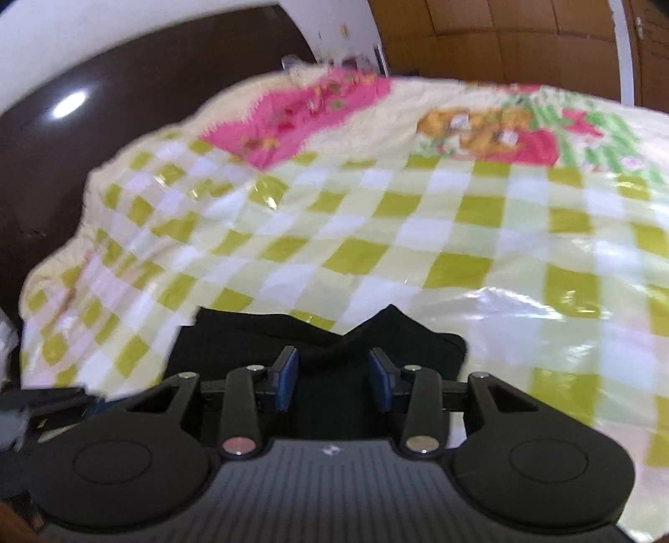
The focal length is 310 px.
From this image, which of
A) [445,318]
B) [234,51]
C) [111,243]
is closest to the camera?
[445,318]

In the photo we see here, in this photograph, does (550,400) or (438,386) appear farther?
(550,400)

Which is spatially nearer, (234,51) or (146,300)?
(146,300)

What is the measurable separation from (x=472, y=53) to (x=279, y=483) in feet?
7.38

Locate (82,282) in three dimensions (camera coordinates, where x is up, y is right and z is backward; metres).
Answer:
(-0.003, -0.527, -0.515)

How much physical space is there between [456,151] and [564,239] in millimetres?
274

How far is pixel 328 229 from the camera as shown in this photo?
0.39 metres

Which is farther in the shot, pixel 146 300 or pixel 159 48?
pixel 159 48

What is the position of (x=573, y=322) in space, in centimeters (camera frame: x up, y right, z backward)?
(-3.1, 18.7, -18.5)

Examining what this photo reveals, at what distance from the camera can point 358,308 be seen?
0.888 ft

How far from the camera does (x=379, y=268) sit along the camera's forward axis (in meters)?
0.30

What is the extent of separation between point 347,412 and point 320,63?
1.53 m

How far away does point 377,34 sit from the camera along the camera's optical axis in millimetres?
1699

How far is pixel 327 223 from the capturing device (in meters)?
0.40

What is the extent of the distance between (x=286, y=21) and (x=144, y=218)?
1187mm

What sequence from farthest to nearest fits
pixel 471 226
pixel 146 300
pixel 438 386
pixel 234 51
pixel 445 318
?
1. pixel 234 51
2. pixel 146 300
3. pixel 471 226
4. pixel 445 318
5. pixel 438 386

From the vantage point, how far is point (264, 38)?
3.281 feet

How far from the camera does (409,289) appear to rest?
0.878ft

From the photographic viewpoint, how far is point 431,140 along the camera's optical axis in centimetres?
53.1

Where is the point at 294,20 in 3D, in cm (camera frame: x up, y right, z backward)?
(135.3, -18.2, -119.1)

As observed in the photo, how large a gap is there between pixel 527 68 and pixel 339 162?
1.81 m

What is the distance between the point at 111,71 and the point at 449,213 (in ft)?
3.43

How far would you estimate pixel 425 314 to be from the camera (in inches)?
9.54
